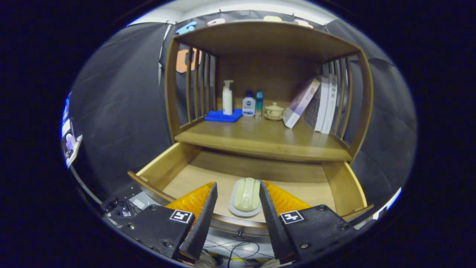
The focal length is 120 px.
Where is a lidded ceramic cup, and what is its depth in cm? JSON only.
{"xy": [274, 111], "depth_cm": 48.6}
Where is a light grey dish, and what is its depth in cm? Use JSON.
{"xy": [239, 212], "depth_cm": 20.2}
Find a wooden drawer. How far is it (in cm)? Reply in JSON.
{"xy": [169, 163], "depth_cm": 28.7}
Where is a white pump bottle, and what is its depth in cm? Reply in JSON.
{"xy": [227, 97], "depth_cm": 50.9}
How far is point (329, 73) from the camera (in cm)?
31.3
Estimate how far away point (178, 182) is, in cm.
29.3
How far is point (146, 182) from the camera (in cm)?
16.4
